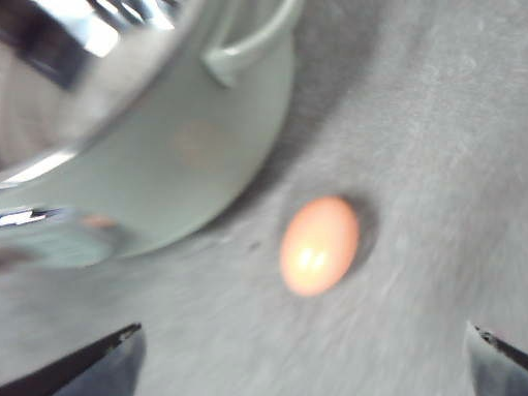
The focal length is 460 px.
does the gripper need to shift left to line up with the pot @ (182, 156)
Answer:
yes
How far apart sideways are the gripper tips and the egg @ (319, 245), and in what direction?
Answer:
Estimate: 0.3 cm to the right.
would 5.8 cm of forward travel leave the gripper short of the egg @ (319, 245)
Answer:
yes
In the hand cam, gripper up or down to aim squarely at the pot @ (182, 156)?
Answer:
Go up.
Still short of the pot @ (182, 156) after the jaws advance 8.9 cm straight ahead?
Answer:
yes
